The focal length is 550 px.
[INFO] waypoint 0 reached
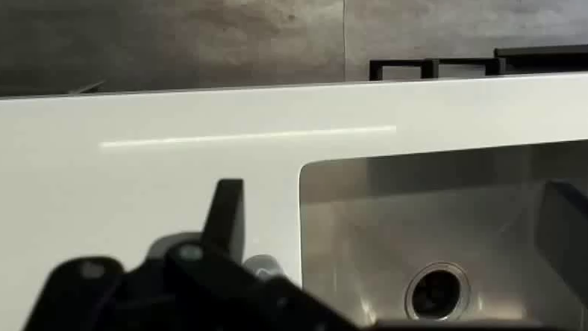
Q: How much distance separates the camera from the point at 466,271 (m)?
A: Roughly 0.93 m
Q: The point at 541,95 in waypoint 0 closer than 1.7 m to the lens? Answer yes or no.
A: Yes
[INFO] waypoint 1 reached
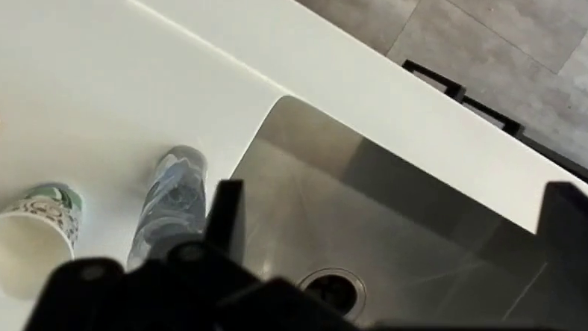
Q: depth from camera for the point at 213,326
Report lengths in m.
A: Roughly 0.10 m
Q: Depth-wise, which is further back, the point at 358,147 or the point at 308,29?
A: The point at 358,147
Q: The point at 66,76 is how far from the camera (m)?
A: Roughly 0.54 m
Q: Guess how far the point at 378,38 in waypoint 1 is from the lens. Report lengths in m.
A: Roughly 1.46 m
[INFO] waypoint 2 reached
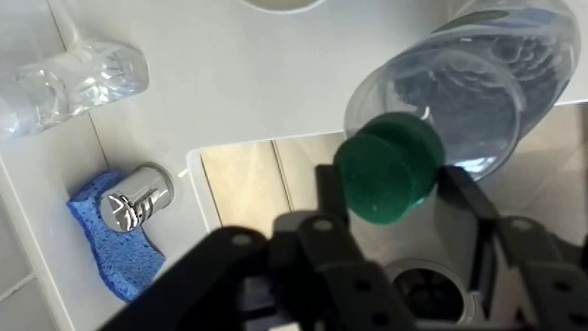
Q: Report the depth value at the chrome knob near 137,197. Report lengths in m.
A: Roughly 0.47 m
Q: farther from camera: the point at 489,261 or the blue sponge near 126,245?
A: The blue sponge near 126,245
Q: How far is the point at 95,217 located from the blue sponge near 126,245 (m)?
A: Roughly 0.05 m
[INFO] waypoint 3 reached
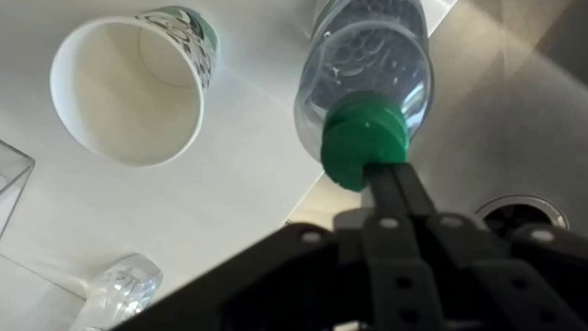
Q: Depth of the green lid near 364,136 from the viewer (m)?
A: Roughly 0.19 m
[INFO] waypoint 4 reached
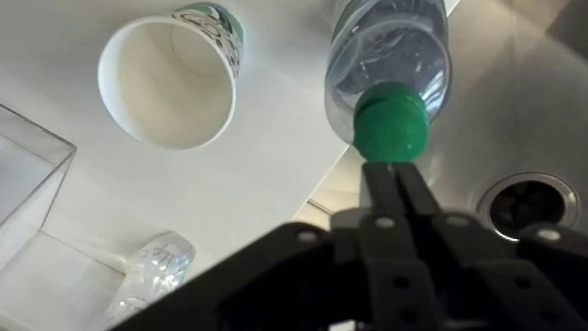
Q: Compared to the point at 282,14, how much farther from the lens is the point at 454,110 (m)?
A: Roughly 0.21 m
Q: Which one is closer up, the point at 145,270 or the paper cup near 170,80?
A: The paper cup near 170,80
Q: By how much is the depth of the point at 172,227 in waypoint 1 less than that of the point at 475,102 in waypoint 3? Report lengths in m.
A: 0.16 m
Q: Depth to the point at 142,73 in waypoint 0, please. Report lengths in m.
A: Roughly 1.40 m
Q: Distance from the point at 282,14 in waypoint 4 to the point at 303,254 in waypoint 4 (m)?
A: Roughly 0.34 m
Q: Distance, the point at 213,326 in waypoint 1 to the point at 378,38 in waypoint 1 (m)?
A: Roughly 1.43 m
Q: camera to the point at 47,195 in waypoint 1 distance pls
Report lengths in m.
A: Roughly 0.53 m
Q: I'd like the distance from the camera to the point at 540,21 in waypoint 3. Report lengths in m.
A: Roughly 0.54 m
